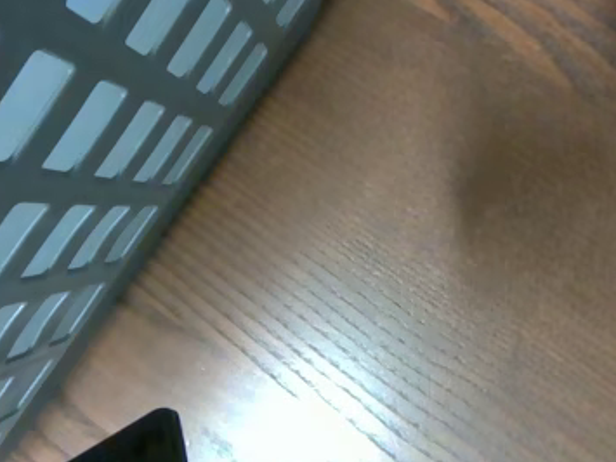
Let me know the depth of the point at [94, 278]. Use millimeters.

223 mm

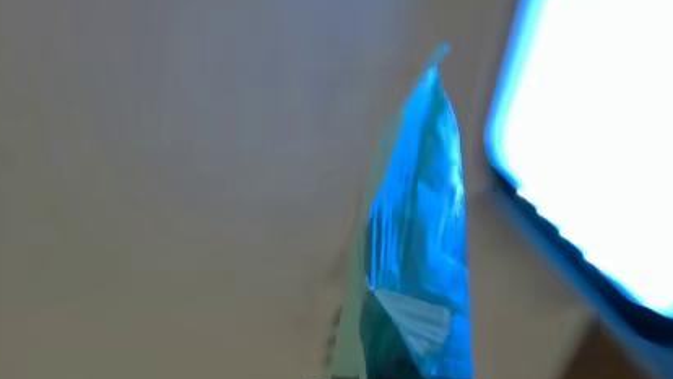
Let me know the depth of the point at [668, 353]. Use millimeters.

98 mm

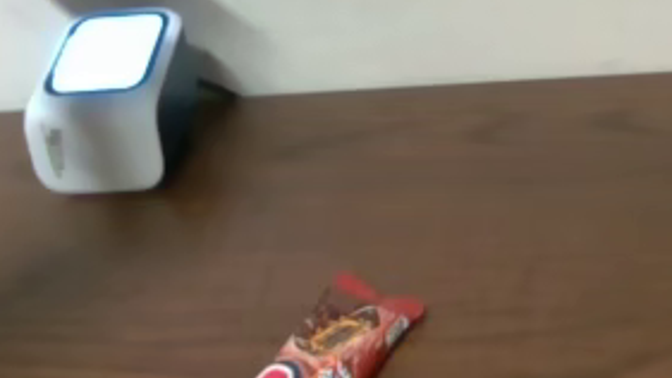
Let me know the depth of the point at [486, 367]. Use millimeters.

333 mm

